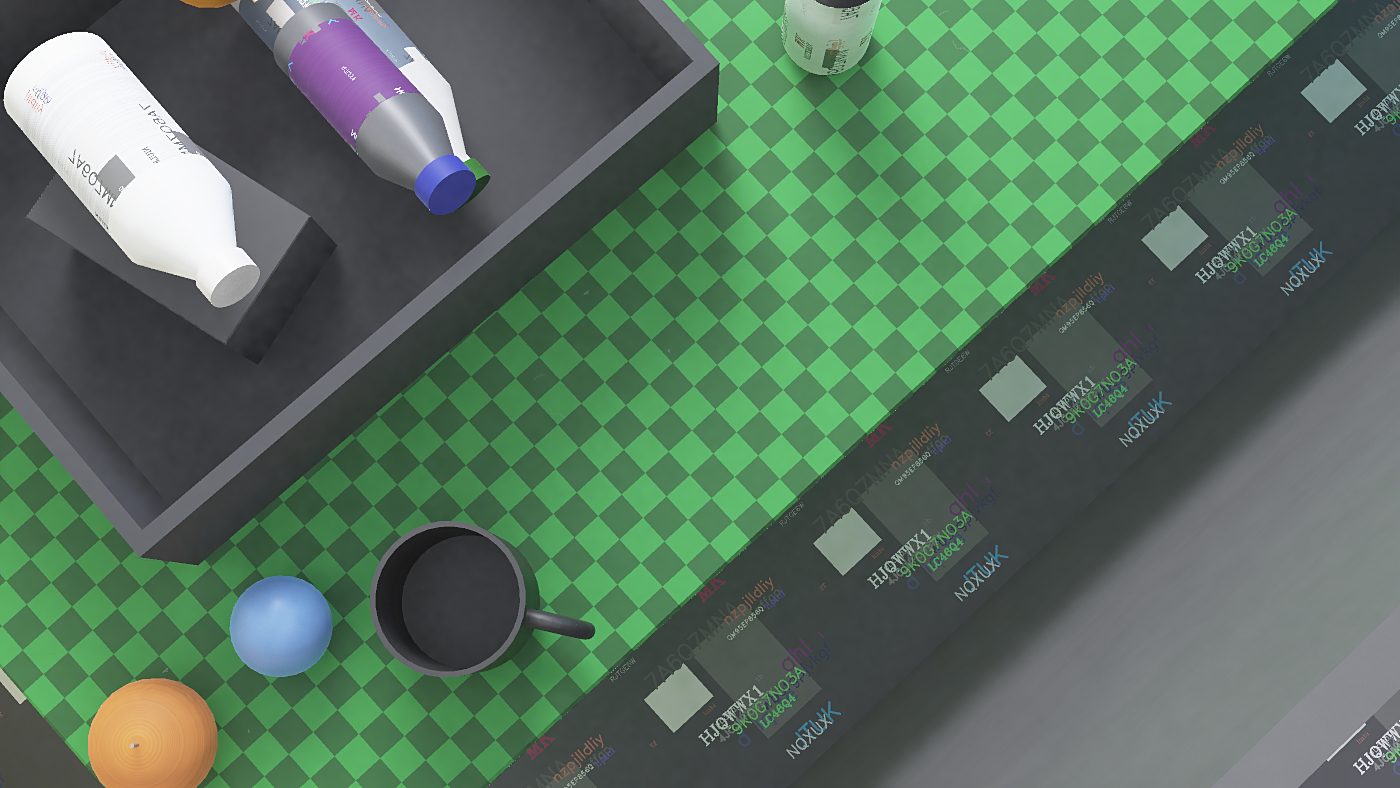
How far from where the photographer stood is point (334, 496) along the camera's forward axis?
3.705 feet

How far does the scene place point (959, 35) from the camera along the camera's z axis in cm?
116.5

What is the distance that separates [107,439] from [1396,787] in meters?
1.19

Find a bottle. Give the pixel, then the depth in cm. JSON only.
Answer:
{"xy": [372, 105], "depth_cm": 101.8}

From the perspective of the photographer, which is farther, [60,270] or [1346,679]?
[60,270]

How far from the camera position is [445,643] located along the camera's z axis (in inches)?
43.91

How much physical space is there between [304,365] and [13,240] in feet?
0.62

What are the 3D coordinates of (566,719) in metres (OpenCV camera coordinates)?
(-0.119, 0.291, 1.734)

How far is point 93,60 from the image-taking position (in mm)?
1017

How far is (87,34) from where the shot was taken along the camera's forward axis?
1031 mm

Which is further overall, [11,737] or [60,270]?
[11,737]

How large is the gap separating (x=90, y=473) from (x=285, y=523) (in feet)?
0.47

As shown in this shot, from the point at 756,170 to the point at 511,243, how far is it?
0.619 feet

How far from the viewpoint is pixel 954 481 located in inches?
69.33

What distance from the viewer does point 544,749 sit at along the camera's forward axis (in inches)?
68.12

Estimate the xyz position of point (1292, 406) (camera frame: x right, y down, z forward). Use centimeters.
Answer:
(38.9, 0.8, 127.4)

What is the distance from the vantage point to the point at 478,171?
1.11 meters

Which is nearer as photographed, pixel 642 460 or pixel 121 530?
pixel 121 530
